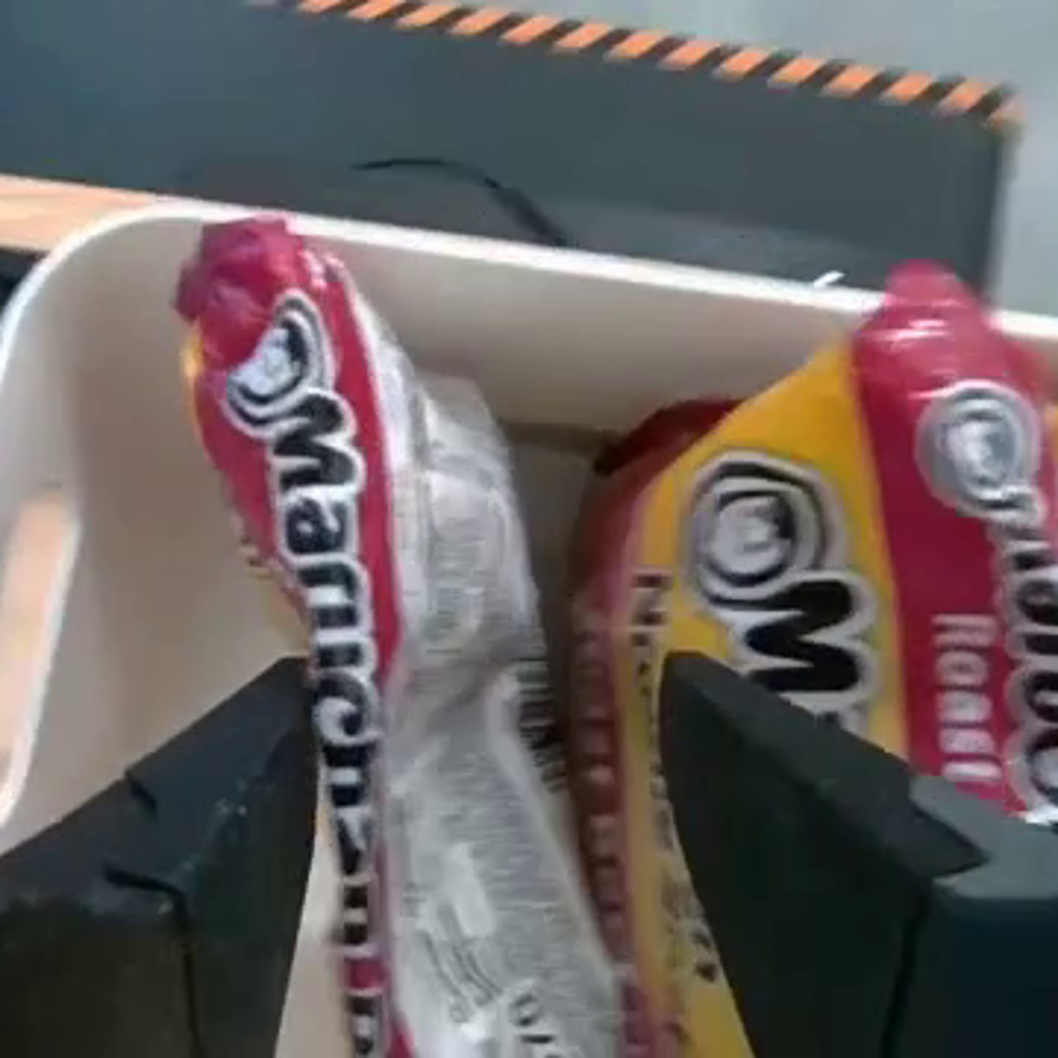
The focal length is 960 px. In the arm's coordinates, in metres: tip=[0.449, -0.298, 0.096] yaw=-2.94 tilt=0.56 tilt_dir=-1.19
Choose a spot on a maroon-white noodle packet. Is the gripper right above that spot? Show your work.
Maroon-white noodle packet: at (377, 677)
Where the gripper would land: (503, 695)
Gap right in the picture ≈ -0.012 m
Gap up in the picture ≈ 0.001 m
Picture right, in the arm's axes = (cos(yaw), sin(yaw)) = (cos(-2.94), sin(-2.94)) = (-0.980, -0.200)
Picture up, in the arm's axes = (-sin(yaw), cos(yaw)) = (0.200, -0.980)
Move = gap right × picture right + gap up × picture up = -0.012 × (-0.980, -0.200) + 0.001 × (0.200, -0.980) = (0.012, 0.001) m
New position = tip + move = (0.449, -0.298) + (0.012, 0.001) = (0.461, -0.297) m
Distance to move = √(0.012² + 0.001²) = 0.012 m
Lined up (within 0.02 m)? 0.012 < 0.02, so yes
